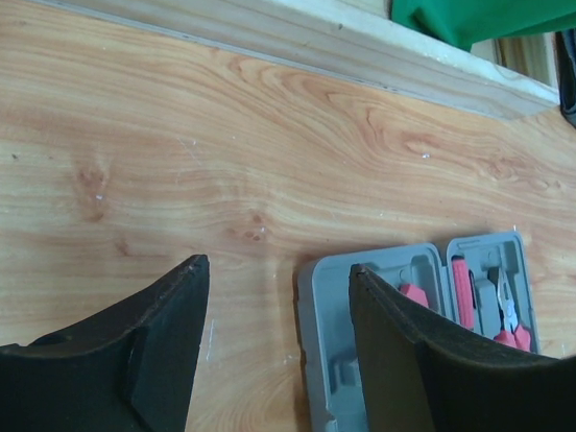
Compute the depth of the spot at <533, 255> in camera coordinates. (Unit: m)
Relative to the camera, the spot at <533, 255> sits at a depth of 0.435 metres.
Now determine: the spot at <533, 238> or the spot at <123, 60>, which is farther from the camera?
Out of the spot at <533, 238> and the spot at <123, 60>, the one further from the camera is the spot at <533, 238>.
How much distance separates the camera from the spot at <565, 234> (m)?
The estimated depth of the spot at <565, 234> from the camera is 0.489 metres.
Work out how far the spot at <248, 388> is from the camera's viewpoint. (Unit: m)
Seen from the camera, the spot at <248, 388> lies at a depth of 0.223 metres.
Checking: how far is the spot at <90, 331> from my camera right now (m)?
From the look of it, the spot at <90, 331> is 0.079 metres from the camera.
Let me check the distance from the spot at <123, 60> to the spot at <248, 388>. (Unit: m)
The real-world distance between the spot at <123, 60> and the spot at <248, 388> is approximately 0.187 metres.
distance from camera to the spot at <492, 239> (m)?
From the look of it, the spot at <492, 239> is 0.348 metres from the camera.
